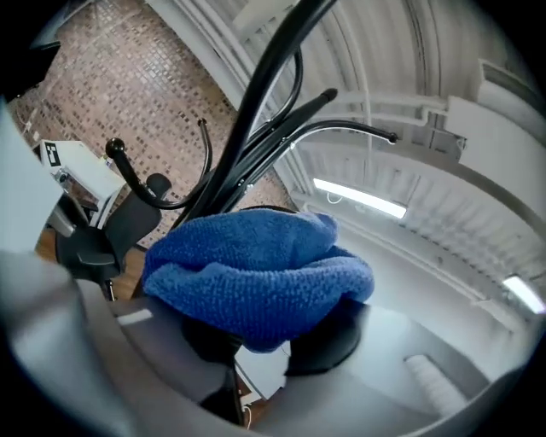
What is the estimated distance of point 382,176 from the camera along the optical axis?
1.43 m

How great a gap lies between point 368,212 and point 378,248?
32.15 inches

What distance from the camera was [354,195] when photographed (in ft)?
4.41

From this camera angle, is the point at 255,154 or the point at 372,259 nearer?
the point at 255,154

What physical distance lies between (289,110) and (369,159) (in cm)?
140.3

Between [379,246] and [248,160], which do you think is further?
[379,246]

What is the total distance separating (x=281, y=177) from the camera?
246.6 cm

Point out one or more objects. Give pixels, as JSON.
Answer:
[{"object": "pole", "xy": [255, 95]}, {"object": "cloth", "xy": [255, 276]}]

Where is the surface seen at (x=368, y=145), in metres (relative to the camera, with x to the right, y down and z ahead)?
(0.874, -0.633, 0.944)

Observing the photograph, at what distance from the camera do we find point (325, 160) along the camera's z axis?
2.04m

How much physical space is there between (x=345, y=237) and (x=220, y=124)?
298.6cm

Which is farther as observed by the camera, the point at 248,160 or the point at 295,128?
the point at 295,128

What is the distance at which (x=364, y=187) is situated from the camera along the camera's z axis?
1.84 metres

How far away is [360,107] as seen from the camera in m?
0.95

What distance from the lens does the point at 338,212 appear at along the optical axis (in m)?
2.15

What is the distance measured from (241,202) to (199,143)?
1100mm

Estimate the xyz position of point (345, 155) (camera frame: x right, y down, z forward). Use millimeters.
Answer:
(843, -685, 1320)

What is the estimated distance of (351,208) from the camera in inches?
82.34
